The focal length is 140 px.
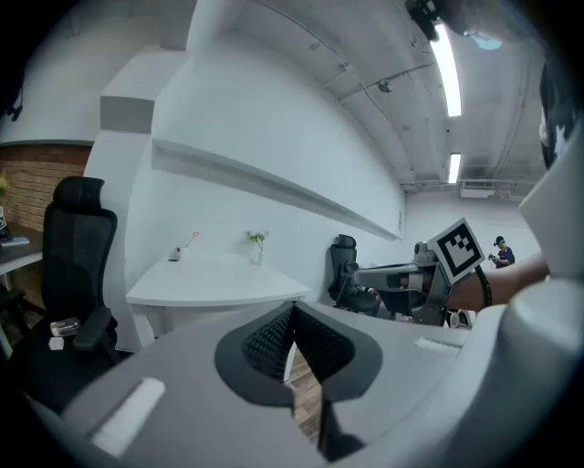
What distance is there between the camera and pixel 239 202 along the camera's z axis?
3.395 ft

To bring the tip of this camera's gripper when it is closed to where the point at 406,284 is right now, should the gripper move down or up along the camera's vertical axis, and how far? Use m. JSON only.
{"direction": "down", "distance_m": 0.021}

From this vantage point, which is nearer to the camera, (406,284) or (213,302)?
(406,284)

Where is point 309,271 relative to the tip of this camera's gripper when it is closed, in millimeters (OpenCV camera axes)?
(192, 378, 1423)

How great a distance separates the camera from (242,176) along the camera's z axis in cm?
103.0

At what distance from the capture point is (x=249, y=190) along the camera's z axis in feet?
3.53

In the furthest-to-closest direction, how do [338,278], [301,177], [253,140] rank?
[338,278] → [301,177] → [253,140]

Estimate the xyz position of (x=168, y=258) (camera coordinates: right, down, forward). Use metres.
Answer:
(-0.813, 0.164, 0.717)

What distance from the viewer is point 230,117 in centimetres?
76.9

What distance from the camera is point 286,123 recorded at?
41.41 inches

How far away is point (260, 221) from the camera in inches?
45.30

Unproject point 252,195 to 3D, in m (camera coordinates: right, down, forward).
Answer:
(-0.330, -0.315, 1.091)

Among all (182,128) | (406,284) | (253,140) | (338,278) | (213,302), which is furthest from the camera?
(338,278)

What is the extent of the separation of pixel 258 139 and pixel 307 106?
83.8 centimetres

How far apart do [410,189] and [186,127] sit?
5.43 meters

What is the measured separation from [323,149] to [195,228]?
1424 mm

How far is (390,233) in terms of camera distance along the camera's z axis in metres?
2.95

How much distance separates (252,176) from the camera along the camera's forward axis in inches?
42.44

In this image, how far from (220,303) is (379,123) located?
3.09 m

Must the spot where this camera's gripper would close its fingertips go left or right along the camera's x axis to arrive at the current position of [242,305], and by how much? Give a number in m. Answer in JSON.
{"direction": "left", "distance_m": 0.221}

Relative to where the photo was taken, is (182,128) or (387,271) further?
(182,128)

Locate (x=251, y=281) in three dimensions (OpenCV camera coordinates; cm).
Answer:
(-22.2, 26.5, 70.9)

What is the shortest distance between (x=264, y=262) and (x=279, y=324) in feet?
3.73

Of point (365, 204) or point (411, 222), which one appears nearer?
point (365, 204)

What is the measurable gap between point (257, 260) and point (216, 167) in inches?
32.04

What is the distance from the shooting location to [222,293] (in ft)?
1.67

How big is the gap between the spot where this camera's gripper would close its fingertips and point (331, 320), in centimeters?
3.9
